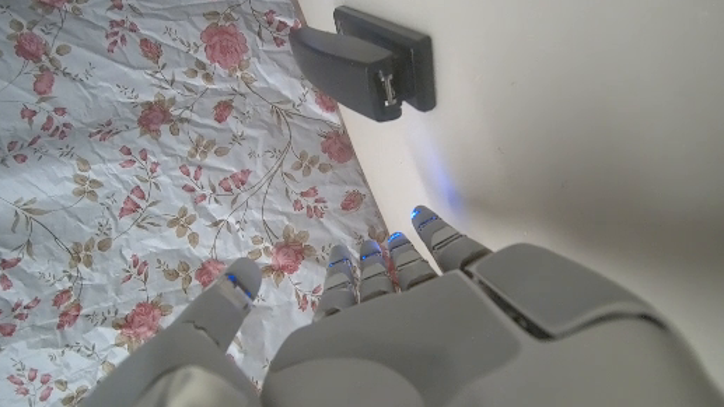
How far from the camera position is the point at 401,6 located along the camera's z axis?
194mm

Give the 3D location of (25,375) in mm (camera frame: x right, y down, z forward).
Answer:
(-522, 246, 478)

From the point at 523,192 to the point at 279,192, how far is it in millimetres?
475

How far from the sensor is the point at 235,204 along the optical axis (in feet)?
1.807

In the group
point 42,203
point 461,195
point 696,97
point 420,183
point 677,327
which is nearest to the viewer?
point 696,97

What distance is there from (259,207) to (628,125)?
0.530m

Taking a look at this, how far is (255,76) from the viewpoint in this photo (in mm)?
613

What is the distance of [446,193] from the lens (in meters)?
0.224

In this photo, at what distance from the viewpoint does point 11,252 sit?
515 mm

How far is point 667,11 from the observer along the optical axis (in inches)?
2.88

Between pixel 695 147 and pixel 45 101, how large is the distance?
83.0 centimetres

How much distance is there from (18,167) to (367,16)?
65.6 cm

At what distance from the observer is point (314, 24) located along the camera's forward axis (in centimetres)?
43.8

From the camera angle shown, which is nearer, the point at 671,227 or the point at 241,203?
the point at 671,227

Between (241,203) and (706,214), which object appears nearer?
(706,214)

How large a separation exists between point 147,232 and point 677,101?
2.106ft

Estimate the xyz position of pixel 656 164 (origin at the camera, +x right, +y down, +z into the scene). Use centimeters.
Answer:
(8.0, -1.0, 8.6)

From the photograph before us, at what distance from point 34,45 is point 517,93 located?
0.823 m

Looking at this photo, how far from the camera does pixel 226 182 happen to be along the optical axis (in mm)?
557

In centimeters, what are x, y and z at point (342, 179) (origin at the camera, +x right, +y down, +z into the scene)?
(-3.7, -3.9, 58.8)

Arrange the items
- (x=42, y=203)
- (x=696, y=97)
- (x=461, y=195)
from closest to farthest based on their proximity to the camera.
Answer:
(x=696, y=97) → (x=461, y=195) → (x=42, y=203)

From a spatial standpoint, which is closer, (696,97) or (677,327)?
(696,97)

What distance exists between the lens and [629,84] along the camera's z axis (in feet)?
0.282
